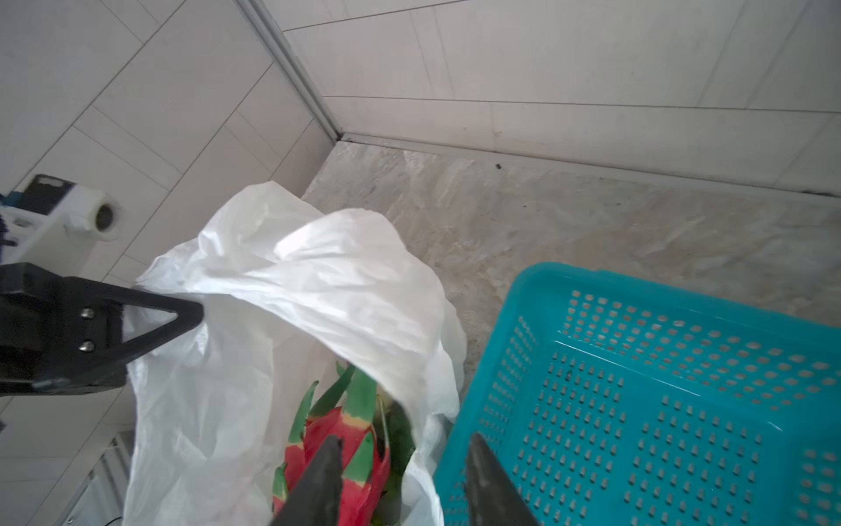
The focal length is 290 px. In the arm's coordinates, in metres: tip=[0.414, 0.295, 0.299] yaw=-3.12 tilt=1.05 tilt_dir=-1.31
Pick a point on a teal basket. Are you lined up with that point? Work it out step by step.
Teal basket: pixel (652, 404)
Going straight down, the gripper lands at: (500, 459)
Error right in the image ~ 0.152 m
Error up in the image ~ 0.042 m
Image right, in the arm's axes = (cos(yaw), sin(yaw)) = (cos(-3.12), sin(-3.12)) = (-1.000, -0.022)
Image up, in the arm's axes = (-sin(yaw), cos(yaw)) = (0.022, -1.000)
Move = error right * image right + error up * image up = 0.152 * (-1.000, -0.022) + 0.042 * (0.022, -1.000) = (-0.151, -0.045) m
Target = tip + move = (0.414, 0.295) + (-0.151, -0.045) = (0.263, 0.250) m
Length of the move = sqrt((-0.151)**2 + (-0.045)**2) = 0.158 m
Lined up (within 0.02 m)? 0.158 >= 0.02, so no
